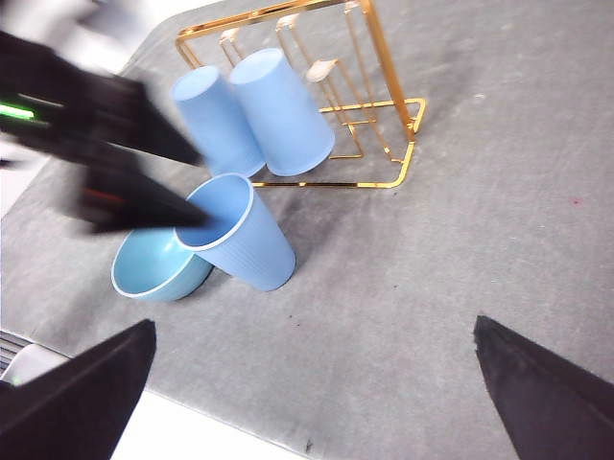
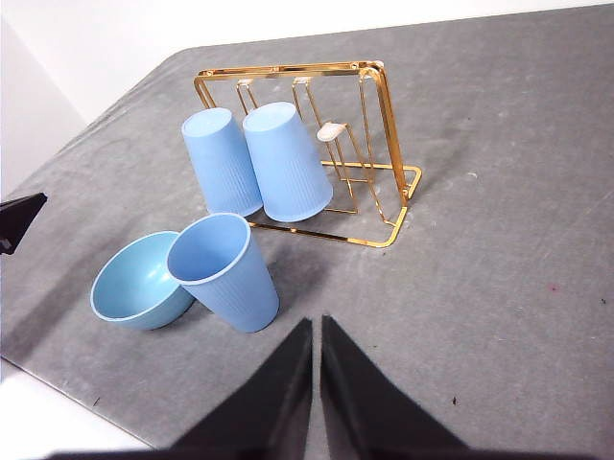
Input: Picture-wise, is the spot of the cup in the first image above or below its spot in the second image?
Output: above
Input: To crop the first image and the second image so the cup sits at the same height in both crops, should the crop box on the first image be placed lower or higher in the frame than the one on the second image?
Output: higher
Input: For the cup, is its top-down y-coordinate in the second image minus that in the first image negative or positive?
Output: positive
